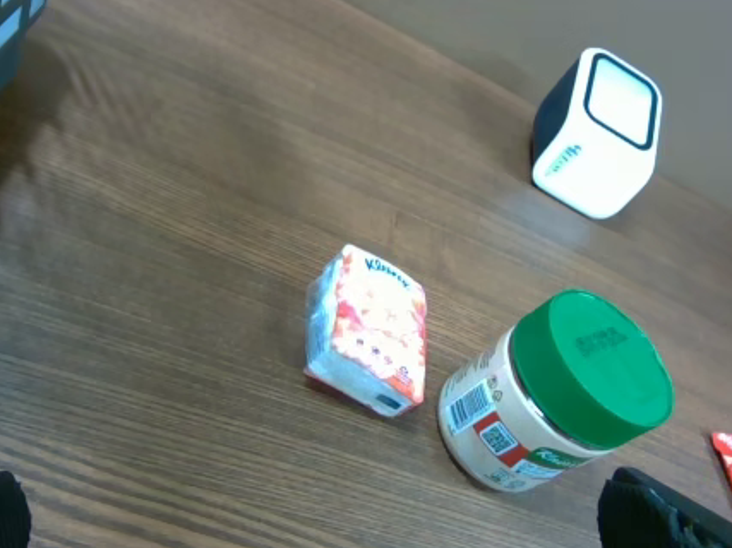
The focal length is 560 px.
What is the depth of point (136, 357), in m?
0.235
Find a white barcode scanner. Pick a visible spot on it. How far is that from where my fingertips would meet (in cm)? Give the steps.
Where the fingertips would meet: at (311, 500), depth: about 9.5 cm
White barcode scanner: at (599, 115), depth: about 45.2 cm
Forward = object depth - fingertip depth = 45.2 - 9.5 = 35.7 cm
Right of the fingertips: about 23.2 cm
Down from the fingertips: about -18.8 cm
Total distance = sqrt(forward^2 + right^2 + down^2) = sqrt(35.7^2 + 23.2^2 + (-18.8)^2) = 46.5 cm
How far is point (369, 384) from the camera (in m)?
0.248
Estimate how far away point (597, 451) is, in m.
0.224
